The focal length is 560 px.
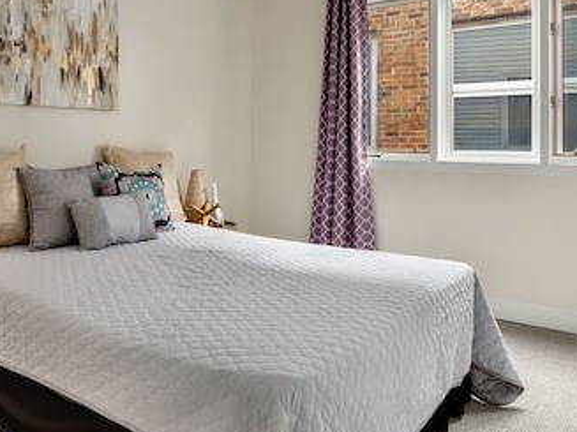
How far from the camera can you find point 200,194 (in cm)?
392

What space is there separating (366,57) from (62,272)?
275cm

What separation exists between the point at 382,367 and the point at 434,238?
2.39 m

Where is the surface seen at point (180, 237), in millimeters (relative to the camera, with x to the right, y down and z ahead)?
(-587, 108, 2988)

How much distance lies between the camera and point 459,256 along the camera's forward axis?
392cm

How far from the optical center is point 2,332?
6.51 ft

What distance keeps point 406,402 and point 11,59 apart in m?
2.51

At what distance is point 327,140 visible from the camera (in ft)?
13.6

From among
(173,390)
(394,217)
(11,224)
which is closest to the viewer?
(173,390)

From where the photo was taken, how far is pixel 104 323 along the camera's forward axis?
68.3 inches

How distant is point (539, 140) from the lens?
363cm

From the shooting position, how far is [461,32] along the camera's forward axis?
12.7 feet

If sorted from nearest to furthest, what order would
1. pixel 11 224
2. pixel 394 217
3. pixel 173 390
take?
pixel 173 390 → pixel 11 224 → pixel 394 217

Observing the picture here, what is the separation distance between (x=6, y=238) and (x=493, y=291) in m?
2.95

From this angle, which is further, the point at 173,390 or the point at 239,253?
the point at 239,253

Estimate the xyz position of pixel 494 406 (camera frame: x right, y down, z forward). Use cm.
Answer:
(85, 79, 258)

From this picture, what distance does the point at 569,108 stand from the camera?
3.57 metres

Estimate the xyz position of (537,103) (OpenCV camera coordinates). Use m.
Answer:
(1.52, -0.71, 3.62)

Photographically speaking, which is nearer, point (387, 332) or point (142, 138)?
point (387, 332)

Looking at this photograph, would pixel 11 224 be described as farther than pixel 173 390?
Yes

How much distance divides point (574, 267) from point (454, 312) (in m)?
1.65

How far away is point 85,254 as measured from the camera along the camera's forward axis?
8.26 ft

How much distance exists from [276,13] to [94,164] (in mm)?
2126
